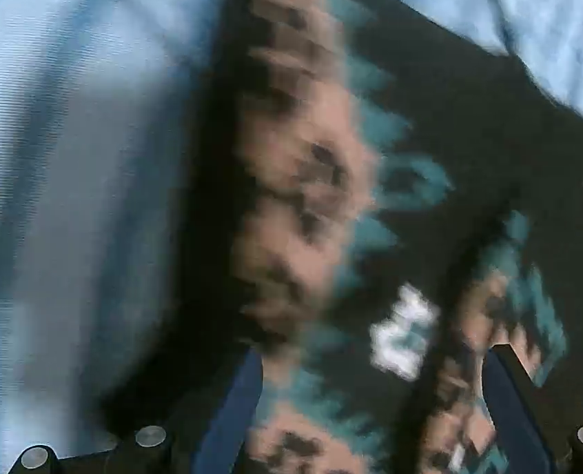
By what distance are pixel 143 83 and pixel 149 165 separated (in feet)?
0.103

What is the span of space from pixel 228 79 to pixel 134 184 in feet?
0.183

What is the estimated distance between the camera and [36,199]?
13.4 cm

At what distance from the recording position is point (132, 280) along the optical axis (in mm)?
158

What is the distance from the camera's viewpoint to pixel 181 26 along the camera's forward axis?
0.494ft

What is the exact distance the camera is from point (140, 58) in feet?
0.477

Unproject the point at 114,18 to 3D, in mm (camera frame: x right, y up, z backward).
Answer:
(-71, 81, -136)

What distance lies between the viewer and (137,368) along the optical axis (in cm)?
16.2

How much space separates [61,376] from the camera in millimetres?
145

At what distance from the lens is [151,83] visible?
0.492ft

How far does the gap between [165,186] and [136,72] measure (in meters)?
0.046

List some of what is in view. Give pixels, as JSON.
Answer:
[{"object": "blue striped cloth", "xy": [32, 79]}, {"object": "black patterned sweater", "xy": [446, 196]}]

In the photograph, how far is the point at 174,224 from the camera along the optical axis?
164mm

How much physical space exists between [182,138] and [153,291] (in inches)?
2.38

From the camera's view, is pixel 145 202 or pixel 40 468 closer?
pixel 40 468

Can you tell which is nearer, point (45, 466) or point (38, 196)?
point (45, 466)

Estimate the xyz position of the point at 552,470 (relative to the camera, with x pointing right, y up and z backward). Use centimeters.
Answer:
(4.9, -4.7, -6.2)

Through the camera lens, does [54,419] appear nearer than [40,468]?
No
